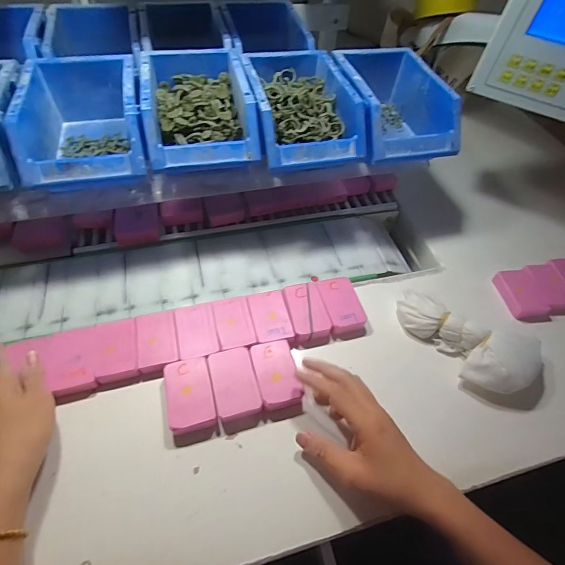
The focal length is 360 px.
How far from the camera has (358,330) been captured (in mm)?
435

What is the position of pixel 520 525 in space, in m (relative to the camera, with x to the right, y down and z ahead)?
(0.614, 0.627, 0.917)

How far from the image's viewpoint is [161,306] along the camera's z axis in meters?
0.436

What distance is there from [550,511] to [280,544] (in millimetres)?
914

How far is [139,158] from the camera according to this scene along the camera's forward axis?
38.2cm

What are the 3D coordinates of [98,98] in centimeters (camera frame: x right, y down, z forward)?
(-24.6, -24.7, 47.7)

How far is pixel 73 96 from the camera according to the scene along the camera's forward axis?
0.464 metres

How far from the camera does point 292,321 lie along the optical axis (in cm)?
42.3

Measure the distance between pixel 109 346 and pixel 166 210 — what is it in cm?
21.7

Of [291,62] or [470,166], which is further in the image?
[470,166]

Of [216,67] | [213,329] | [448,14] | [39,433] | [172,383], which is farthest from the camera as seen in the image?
[448,14]

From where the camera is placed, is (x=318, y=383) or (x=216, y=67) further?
(x=216, y=67)

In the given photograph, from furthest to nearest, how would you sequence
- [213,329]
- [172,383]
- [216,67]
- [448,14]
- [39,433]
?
1. [448,14]
2. [216,67]
3. [213,329]
4. [172,383]
5. [39,433]

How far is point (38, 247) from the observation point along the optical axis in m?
0.478

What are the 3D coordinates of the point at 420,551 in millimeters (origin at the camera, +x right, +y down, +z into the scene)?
(161, 313, 414)

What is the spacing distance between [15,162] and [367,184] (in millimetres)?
478

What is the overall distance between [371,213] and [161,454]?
456 mm

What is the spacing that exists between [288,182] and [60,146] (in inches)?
11.44

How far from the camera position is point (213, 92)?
0.443 meters

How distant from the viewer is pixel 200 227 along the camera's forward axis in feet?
1.755

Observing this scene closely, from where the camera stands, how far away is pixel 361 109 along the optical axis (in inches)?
16.56

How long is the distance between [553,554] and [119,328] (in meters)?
1.141

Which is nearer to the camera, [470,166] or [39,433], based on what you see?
[39,433]
